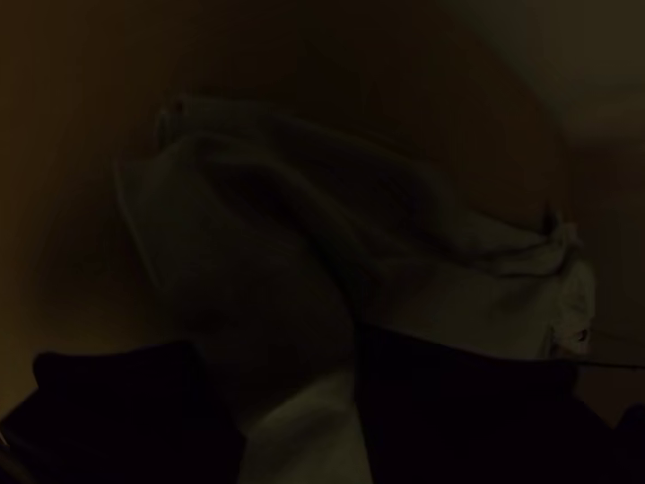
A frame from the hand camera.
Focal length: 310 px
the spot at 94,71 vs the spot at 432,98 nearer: spot at 94,71
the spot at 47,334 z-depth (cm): 6.8
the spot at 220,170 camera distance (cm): 9.4
